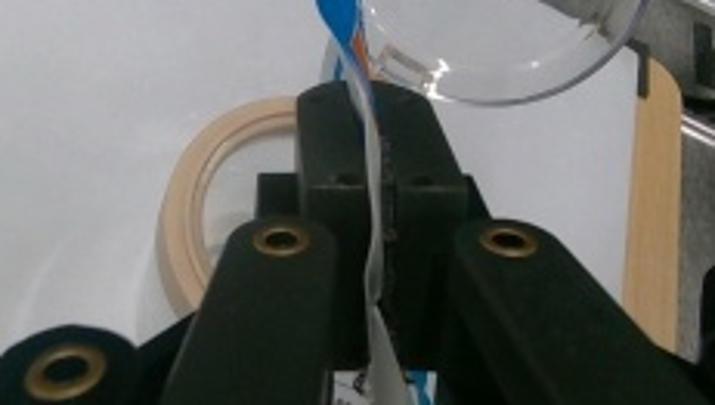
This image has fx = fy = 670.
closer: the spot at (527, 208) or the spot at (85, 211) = the spot at (85, 211)
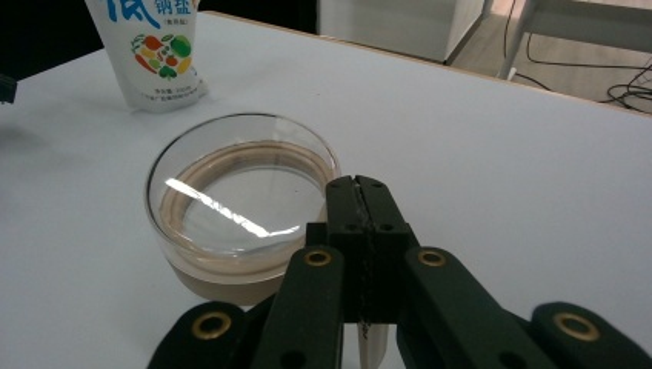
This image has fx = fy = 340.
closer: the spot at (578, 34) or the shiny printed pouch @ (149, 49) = the shiny printed pouch @ (149, 49)
